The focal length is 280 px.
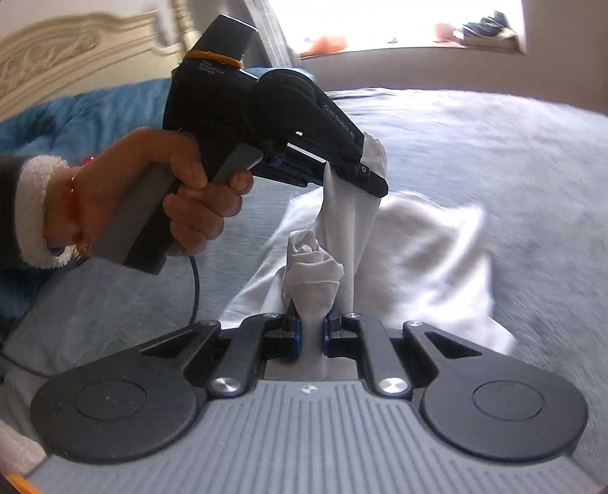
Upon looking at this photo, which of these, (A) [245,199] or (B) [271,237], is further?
(A) [245,199]

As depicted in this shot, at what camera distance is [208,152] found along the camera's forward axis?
164mm

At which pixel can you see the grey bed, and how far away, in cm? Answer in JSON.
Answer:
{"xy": [513, 152], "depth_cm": 39.9}

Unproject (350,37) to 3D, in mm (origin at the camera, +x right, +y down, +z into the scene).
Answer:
(298, -1501, 1707)

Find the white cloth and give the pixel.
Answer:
(399, 247)

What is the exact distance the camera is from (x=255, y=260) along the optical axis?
0.34 m

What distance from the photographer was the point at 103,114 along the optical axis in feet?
1.94

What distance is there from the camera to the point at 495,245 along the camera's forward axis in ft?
0.85

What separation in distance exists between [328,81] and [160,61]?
102.7cm

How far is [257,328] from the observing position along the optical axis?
0.286 ft

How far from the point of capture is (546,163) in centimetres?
35.3

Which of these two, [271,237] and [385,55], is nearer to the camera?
[271,237]

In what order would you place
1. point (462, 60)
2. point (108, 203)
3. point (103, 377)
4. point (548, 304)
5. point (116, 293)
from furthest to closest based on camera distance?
point (462, 60)
point (116, 293)
point (548, 304)
point (108, 203)
point (103, 377)

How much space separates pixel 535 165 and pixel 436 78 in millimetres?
1282

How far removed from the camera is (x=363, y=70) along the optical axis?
147.9 cm

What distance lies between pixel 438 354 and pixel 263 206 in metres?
0.39

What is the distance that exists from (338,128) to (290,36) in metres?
1.95

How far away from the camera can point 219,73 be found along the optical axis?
0.459 ft

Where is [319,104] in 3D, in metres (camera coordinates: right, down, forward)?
(0.005, -0.075, 0.145)
